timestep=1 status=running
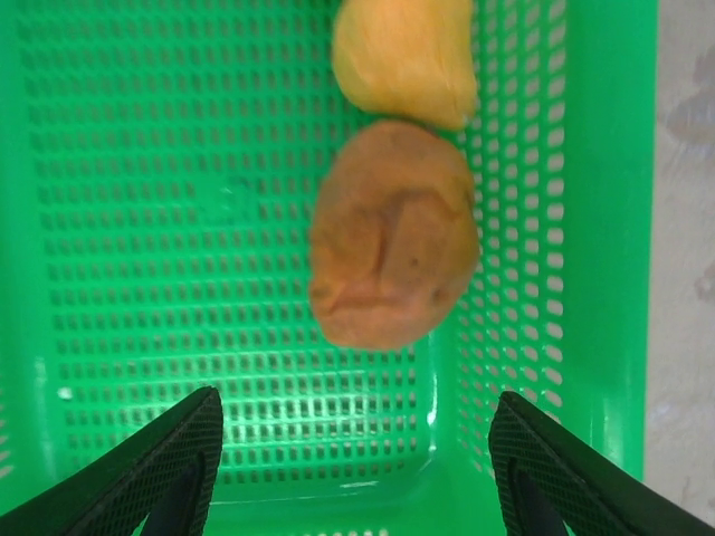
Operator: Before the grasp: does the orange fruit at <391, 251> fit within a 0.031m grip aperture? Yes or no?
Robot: No.
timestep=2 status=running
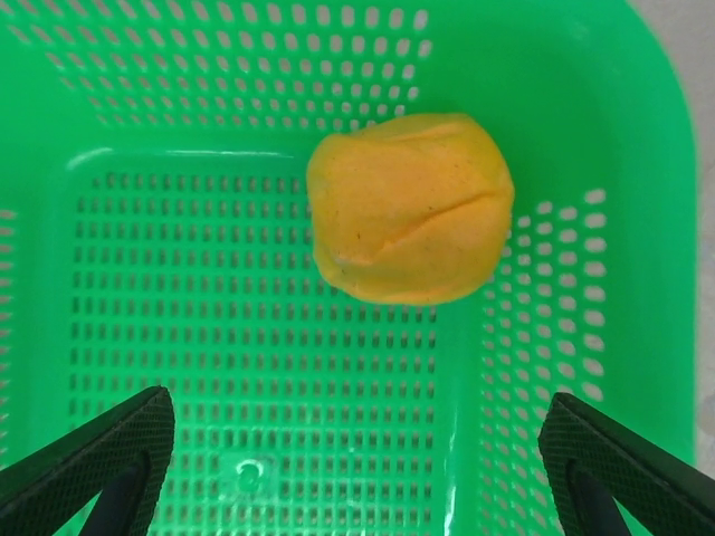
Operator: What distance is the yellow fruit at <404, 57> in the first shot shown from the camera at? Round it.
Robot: 0.15m.
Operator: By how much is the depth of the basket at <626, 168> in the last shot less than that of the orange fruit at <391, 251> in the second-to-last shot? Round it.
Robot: 0.03m.
